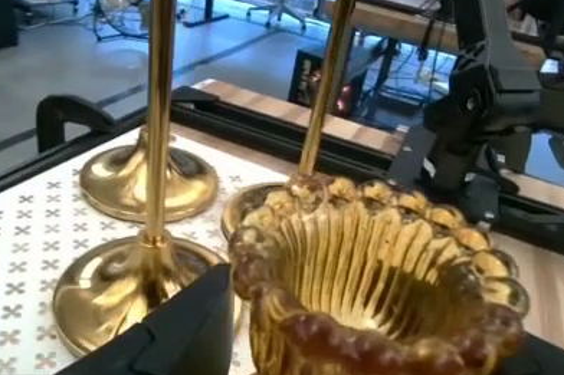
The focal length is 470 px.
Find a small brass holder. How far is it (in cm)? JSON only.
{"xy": [114, 173], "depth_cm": 23.6}
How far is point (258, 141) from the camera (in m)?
0.613
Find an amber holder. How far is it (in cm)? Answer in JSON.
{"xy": [380, 286], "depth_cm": 9.0}
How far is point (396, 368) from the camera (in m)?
0.061
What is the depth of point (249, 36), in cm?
422.1
